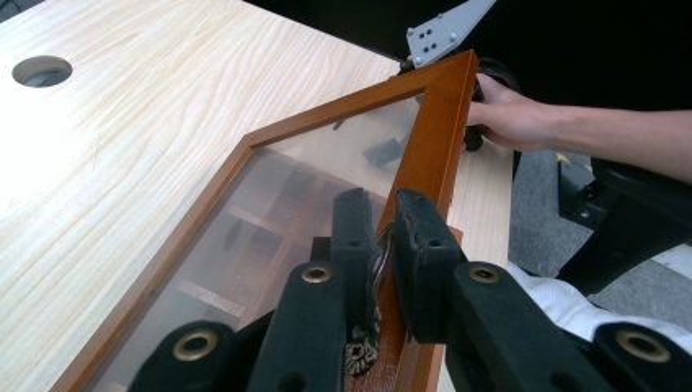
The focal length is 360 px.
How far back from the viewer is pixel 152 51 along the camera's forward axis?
418 mm

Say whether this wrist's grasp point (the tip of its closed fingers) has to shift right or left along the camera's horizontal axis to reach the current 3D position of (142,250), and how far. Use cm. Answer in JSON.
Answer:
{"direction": "left", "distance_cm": 17.6}

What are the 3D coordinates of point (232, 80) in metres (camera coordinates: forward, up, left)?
(0.420, 0.137, 0.135)

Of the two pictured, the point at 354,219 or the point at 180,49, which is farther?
the point at 180,49

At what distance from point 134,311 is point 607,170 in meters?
0.459

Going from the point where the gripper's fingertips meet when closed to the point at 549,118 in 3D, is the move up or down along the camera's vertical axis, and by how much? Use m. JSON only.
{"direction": "up", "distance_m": 0.087}

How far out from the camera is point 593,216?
1471mm

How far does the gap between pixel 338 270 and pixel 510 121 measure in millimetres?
330

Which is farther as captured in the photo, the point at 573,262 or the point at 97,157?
the point at 573,262

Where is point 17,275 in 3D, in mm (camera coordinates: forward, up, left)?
(258, -58, 241)

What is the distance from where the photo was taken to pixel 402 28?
1.864 ft

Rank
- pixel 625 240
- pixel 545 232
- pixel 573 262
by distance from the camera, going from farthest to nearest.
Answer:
pixel 545 232
pixel 573 262
pixel 625 240

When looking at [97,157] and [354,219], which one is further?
[97,157]

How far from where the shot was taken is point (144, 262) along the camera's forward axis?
0.928 feet

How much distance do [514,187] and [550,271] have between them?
38.2 centimetres

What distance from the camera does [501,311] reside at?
6.2cm

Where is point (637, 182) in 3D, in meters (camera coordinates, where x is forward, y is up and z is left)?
(0.368, 0.015, -0.305)

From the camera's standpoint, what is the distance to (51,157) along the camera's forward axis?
31.4cm

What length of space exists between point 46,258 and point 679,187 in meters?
0.584

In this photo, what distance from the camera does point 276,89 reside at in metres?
0.428

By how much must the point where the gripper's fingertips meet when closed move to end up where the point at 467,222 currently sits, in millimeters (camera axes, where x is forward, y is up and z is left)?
(267, -21, -121)

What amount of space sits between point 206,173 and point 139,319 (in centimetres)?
15.1

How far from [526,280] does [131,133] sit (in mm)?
465

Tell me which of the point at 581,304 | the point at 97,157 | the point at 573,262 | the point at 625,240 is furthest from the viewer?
the point at 573,262

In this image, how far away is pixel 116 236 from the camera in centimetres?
28.9

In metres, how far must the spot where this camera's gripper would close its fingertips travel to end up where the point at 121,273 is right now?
0.250

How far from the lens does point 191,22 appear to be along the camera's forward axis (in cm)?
46.5
